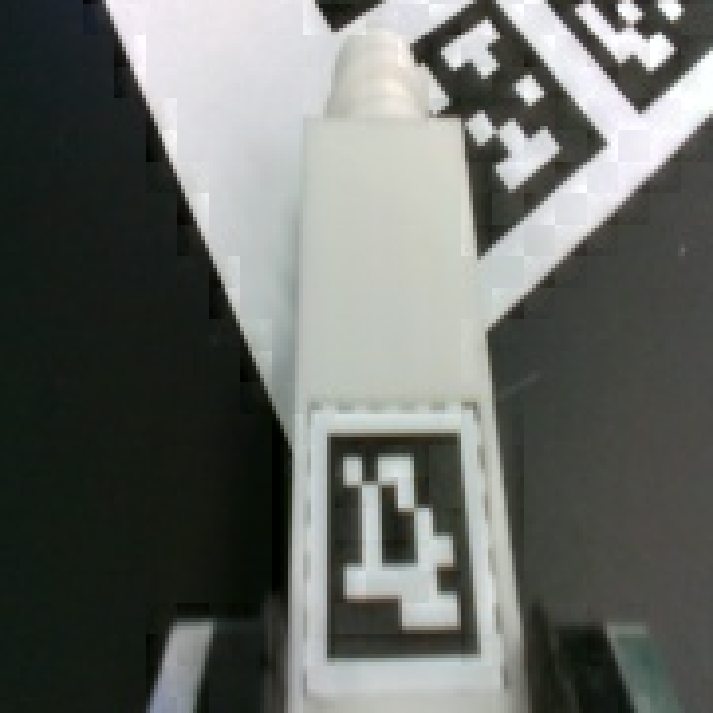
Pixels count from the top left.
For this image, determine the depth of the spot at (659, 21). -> 18.6 cm
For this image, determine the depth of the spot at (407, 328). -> 9.1 cm
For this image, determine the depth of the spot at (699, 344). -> 13.9 cm
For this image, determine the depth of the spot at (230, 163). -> 15.9 cm
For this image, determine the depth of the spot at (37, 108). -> 16.5 cm
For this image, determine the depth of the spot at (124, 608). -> 11.4 cm
